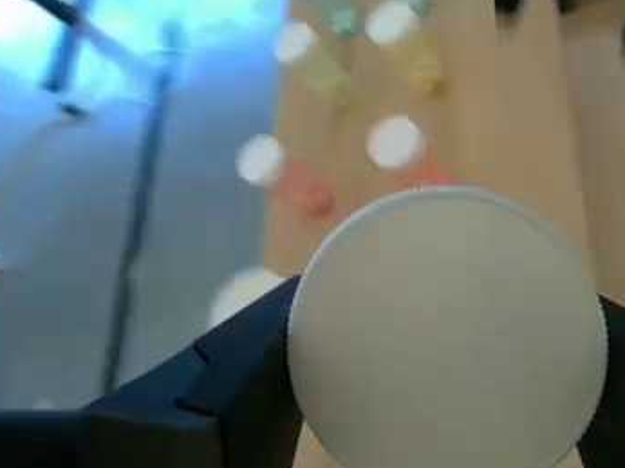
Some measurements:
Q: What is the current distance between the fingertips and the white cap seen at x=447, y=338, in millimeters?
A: 17
